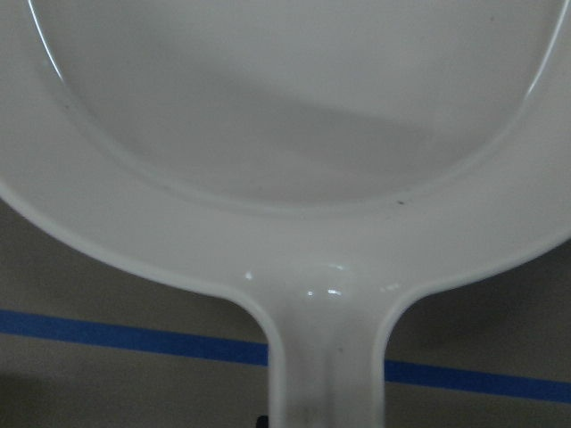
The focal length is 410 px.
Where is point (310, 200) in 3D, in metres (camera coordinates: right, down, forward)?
(0.009, -0.006, 0.155)

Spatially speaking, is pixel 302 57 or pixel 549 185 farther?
pixel 302 57

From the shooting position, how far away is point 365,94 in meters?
0.161

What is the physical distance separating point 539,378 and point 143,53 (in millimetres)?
220

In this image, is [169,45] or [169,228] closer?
[169,228]

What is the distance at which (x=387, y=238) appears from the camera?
5.40 inches

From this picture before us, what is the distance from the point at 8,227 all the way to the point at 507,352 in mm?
220

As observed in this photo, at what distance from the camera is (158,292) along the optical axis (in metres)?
0.172

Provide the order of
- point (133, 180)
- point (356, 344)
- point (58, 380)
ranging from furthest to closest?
point (58, 380) → point (133, 180) → point (356, 344)

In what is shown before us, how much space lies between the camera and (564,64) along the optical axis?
15.4 centimetres

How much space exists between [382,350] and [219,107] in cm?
10.4

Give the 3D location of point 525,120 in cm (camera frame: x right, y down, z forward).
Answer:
(9.0, -3.6, 15.4)

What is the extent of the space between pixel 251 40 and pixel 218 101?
1.01 inches

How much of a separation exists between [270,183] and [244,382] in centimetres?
8.8

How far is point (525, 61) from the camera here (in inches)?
6.28

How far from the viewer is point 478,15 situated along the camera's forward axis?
0.526 ft

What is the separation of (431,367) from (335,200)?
9.3 centimetres

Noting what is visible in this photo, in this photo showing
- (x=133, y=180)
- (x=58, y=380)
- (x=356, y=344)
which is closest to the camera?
(x=356, y=344)

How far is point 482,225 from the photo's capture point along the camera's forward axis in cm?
13.6

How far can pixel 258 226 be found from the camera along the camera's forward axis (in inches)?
5.59

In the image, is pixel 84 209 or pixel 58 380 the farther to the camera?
pixel 58 380

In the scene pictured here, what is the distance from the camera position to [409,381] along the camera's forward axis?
18.5 centimetres

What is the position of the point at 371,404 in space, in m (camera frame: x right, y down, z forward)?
(0.024, 0.052, 0.114)
